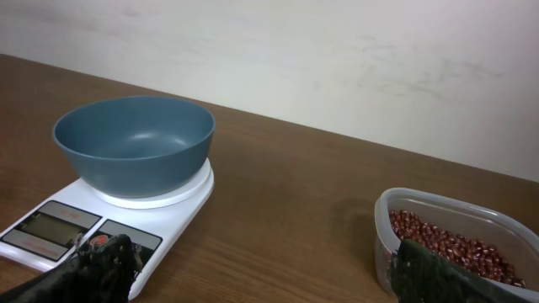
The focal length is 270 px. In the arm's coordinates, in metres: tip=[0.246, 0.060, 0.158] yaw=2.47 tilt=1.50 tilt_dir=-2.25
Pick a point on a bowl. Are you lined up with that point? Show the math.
Bowl: at (133, 140)
Where the gripper would land if it went straight down: below the image
Error right in the image ≈ -0.176 m
Error up in the image ≈ 0.273 m
Image right, in the arm's axes = (cos(yaw), sin(yaw)) = (cos(2.47), sin(2.47)) = (-0.783, 0.622)
Image up, in the arm's axes = (-sin(yaw), cos(yaw)) = (-0.622, -0.783)
Move = error right × image right + error up × image up = -0.176 × (-0.783, 0.622) + 0.273 × (-0.622, -0.783) = (-0.032, -0.323) m
New position = tip + move = (0.246, 0.060) + (-0.032, -0.323) = (0.214, -0.263) m
Distance to move = √((-0.032)² + (-0.323)²) = 0.325 m
Lined up (within 0.02 m)? 0.325 ≥ 0.02, so no
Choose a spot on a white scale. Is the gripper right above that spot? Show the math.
White scale: at (79, 209)
Where the gripper would land if it went straight down: below the image
Error right in the image ≈ -0.188 m
Error up in the image ≈ 0.158 m
Image right, in the arm's axes = (cos(yaw), sin(yaw)) = (cos(2.47), sin(2.47)) = (-0.783, 0.622)
Image up, in the arm's axes = (-sin(yaw), cos(yaw)) = (-0.622, -0.783)
Move = error right × image right + error up × image up = -0.188 × (-0.783, 0.622) + 0.158 × (-0.622, -0.783) = (0.049, -0.241) m
New position = tip + move = (0.246, 0.060) + (0.049, -0.241) = (0.295, -0.181) m
Distance to move = √(0.049² + (-0.241)²) = 0.246 m
Lined up (within 0.02 m)? 0.246 ≥ 0.02, so no
